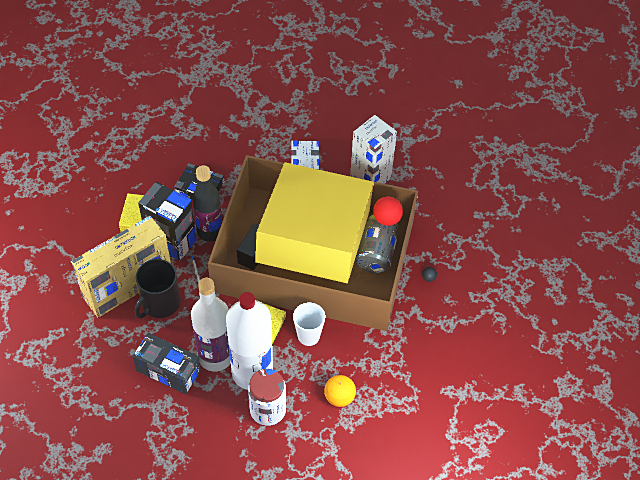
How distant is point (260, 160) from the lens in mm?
2469

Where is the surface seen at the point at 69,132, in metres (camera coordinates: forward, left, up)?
(2.650, 0.612, 0.262)

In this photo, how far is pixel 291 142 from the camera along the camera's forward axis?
2609 mm

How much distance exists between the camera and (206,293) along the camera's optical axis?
6.814 ft

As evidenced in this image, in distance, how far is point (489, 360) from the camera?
7.666ft

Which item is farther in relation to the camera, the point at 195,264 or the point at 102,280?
the point at 195,264

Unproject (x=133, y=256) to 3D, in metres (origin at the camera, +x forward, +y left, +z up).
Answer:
(2.288, 0.393, -0.035)

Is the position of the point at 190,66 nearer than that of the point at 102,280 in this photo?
No

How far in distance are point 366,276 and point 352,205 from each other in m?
0.18

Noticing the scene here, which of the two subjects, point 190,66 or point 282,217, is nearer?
point 282,217

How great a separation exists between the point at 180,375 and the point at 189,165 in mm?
570

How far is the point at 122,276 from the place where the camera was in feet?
7.60

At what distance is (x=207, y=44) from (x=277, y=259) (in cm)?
76.2

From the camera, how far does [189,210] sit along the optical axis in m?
2.37

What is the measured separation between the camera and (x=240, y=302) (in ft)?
6.71

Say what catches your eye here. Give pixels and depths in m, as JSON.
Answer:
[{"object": "box", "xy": [373, 151], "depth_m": 2.429}, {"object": "bottle", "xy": [210, 328], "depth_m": 2.151}]

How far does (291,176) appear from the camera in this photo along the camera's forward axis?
2404 millimetres

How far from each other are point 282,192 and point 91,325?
0.51 meters
